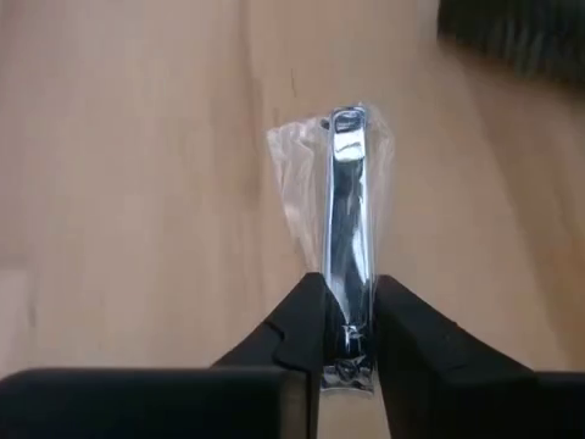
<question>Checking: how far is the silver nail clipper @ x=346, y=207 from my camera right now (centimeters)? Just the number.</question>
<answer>10.7</answer>
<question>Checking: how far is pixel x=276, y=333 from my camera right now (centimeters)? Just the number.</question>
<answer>7.0</answer>
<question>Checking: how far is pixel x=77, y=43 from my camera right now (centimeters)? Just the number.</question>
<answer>21.2</answer>
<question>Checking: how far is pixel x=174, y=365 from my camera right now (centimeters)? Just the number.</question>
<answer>14.3</answer>
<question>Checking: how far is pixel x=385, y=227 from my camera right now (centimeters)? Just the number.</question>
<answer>16.5</answer>
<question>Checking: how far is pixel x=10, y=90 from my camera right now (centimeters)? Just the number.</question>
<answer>19.8</answer>
